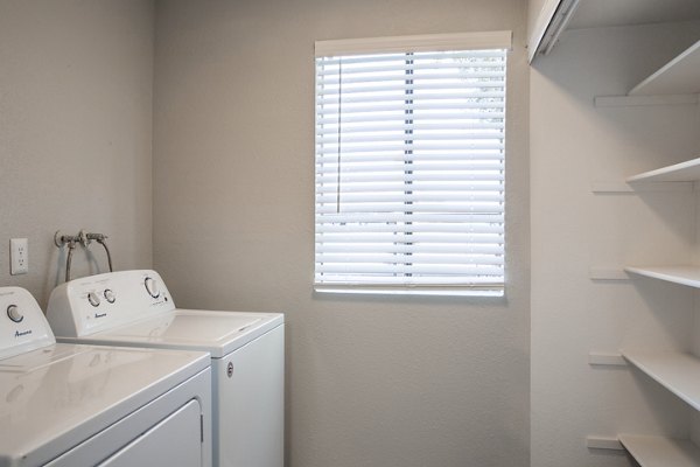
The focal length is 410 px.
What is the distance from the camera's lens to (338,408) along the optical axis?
1.97 m

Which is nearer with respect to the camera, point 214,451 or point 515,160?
point 214,451

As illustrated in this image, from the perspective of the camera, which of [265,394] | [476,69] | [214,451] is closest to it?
[214,451]

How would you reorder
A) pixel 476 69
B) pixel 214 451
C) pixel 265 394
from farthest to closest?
pixel 476 69 → pixel 265 394 → pixel 214 451

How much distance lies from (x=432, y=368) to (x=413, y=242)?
59 cm

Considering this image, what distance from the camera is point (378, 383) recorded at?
1.94 meters

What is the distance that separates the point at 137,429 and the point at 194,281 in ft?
4.03

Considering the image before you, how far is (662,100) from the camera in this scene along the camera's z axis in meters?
1.70

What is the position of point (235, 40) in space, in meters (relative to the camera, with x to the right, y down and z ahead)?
(-0.57, -0.96, 2.04)

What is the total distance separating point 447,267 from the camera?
6.22 feet

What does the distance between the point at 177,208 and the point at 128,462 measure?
4.67ft

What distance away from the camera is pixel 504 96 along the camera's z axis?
186 centimetres

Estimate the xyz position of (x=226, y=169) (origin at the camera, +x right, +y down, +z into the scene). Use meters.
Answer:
(-0.61, -0.32, 2.05)

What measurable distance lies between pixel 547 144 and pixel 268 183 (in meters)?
1.29

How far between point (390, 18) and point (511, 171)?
91cm

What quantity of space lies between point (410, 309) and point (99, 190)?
1.47 m

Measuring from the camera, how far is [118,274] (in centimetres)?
166

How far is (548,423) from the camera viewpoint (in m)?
1.81

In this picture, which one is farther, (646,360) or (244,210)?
(244,210)

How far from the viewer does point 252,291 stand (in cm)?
204

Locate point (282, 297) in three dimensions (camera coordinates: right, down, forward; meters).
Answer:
(-0.33, 0.31, 2.01)

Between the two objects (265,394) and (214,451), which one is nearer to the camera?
(214,451)

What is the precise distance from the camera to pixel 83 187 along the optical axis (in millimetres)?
1692
